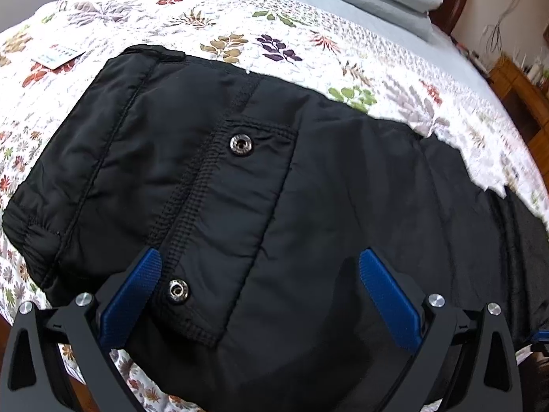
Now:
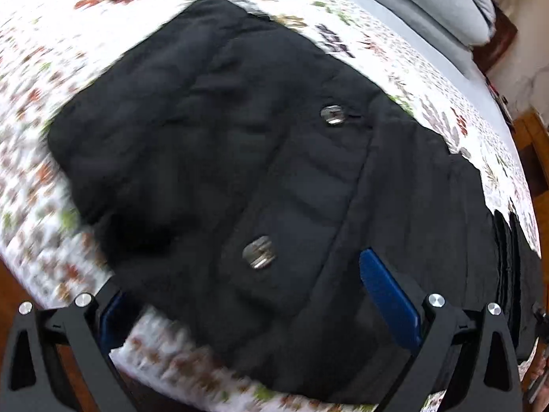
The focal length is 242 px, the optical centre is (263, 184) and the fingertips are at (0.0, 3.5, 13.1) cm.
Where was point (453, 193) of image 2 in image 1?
[421, 182]
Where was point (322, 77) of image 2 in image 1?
[234, 103]
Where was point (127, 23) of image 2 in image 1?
[69, 92]
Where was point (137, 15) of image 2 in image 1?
[77, 82]
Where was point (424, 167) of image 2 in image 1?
[377, 164]
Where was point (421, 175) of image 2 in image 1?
[374, 177]
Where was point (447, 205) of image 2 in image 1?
[414, 198]
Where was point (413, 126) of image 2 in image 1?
[356, 123]
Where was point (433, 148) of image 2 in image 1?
[387, 141]
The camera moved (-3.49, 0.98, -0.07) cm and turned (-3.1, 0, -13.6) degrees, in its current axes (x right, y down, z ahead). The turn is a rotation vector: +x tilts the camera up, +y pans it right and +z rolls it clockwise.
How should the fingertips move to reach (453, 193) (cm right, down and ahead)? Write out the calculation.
In image 1: (421, 182)
Lens distortion: too large to triangulate
Depth by eye ~ 14.8 cm
Right of the camera ~ 15.1 cm
Down from the camera ~ 0.7 cm
Offset = (right, down, depth) - fingertips = (15.1, 0.7, 14.8) - (0.0, 3.5, 13.1) = (15.1, -2.8, 1.7) cm
Between the fingers? no
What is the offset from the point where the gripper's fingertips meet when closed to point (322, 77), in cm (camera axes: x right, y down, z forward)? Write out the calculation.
In image 1: (234, 103)
Lens distortion: too large to triangulate
Depth by eye ~ 13.6 cm
Right of the camera ~ 3.7 cm
Down from the camera ~ -6.7 cm
Offset = (right, down, depth) - fingertips = (3.7, -6.7, 13.6) - (0.0, 3.5, 13.1) = (3.7, -10.2, 0.5) cm
Between the fingers? no
